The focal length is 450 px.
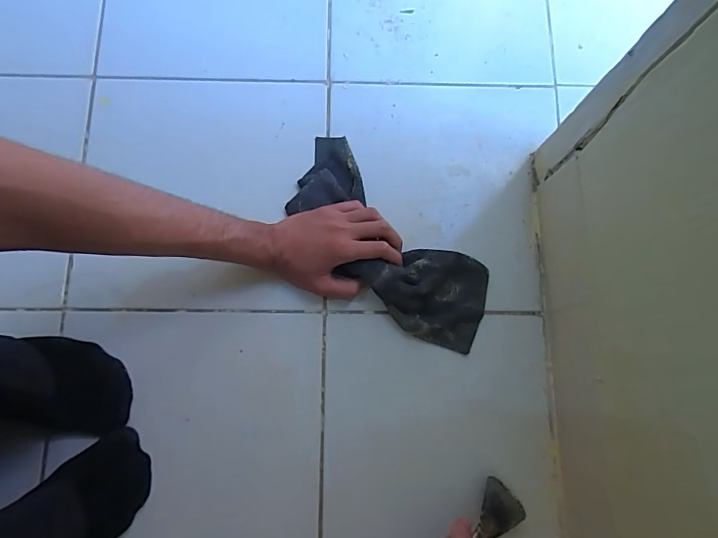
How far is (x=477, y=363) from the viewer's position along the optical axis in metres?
0.52

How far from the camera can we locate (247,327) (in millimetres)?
521

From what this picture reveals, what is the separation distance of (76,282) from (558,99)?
2.099 feet

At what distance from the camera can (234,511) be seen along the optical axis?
1.596 feet

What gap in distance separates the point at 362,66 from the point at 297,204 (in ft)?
0.68

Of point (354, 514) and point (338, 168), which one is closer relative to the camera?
point (354, 514)

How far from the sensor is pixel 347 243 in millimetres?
490

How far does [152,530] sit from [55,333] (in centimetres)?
24.1

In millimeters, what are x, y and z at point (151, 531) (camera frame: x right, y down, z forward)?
(-217, 275, 473)

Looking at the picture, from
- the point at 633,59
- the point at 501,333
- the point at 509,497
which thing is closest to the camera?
the point at 633,59

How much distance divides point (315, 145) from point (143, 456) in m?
0.41

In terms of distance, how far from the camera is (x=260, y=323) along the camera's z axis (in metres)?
0.52

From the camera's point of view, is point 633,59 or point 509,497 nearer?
point 633,59

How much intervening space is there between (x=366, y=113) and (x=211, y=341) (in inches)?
13.30

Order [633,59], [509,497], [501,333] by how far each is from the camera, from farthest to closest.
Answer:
[501,333] → [509,497] → [633,59]

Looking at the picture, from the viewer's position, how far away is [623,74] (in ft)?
1.27

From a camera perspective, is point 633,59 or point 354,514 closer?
point 633,59

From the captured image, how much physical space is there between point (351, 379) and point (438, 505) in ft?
0.53

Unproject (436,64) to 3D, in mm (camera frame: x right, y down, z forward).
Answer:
(102, -269, 595)

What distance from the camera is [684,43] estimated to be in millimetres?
318

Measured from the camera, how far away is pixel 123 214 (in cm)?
33.9

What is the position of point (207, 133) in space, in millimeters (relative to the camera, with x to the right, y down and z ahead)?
(-192, -172, 573)

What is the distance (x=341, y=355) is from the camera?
52.0 cm
